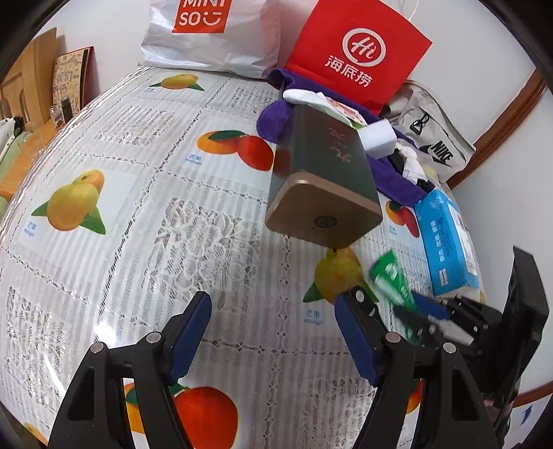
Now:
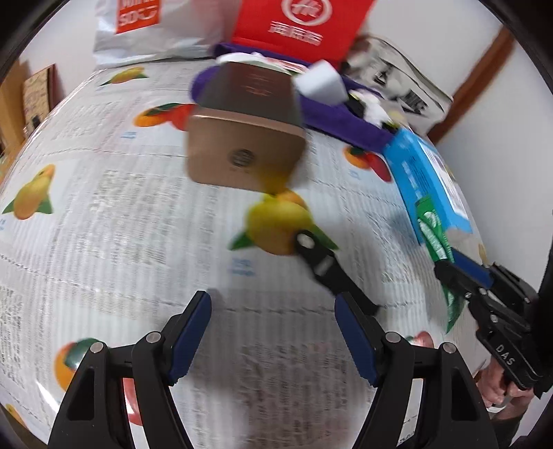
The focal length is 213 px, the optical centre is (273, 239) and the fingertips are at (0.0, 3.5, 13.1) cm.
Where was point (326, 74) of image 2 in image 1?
[385, 133]
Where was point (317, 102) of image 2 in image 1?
[370, 158]
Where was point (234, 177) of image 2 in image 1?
[310, 233]
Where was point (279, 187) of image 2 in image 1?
[343, 245]
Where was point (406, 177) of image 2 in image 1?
[432, 235]
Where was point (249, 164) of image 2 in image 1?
[328, 226]
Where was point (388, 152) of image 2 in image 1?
[419, 208]
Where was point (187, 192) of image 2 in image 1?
[263, 240]
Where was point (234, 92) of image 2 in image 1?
[325, 155]
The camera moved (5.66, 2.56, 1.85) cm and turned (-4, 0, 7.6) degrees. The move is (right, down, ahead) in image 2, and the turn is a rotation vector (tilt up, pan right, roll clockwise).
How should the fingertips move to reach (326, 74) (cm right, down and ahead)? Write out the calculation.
In image 1: (385, 133)
Lens distortion: too large to triangulate
Depth ≈ 17.6 cm
Right of the camera ≈ 5.8 cm
Down from the camera ≈ -18.2 cm
Offset = (right, down, depth) - fingertips = (5.8, -18.2, 17.6) - (0.0, 3.5, 13.1) = (5.8, -21.7, 4.5) cm
Would the fingertips close on that exact spot? no
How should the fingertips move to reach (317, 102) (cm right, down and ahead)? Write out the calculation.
In image 1: (370, 158)
Lens distortion: too large to triangulate
Depth ≈ 20.2 cm
Right of the camera ≈ 5.0 cm
Down from the camera ≈ -15.6 cm
Offset = (right, down, depth) - fingertips = (5.0, -15.6, 20.2) - (0.0, 3.5, 13.1) = (5.0, -19.1, 7.1) cm
Would the fingertips close on that exact spot? no
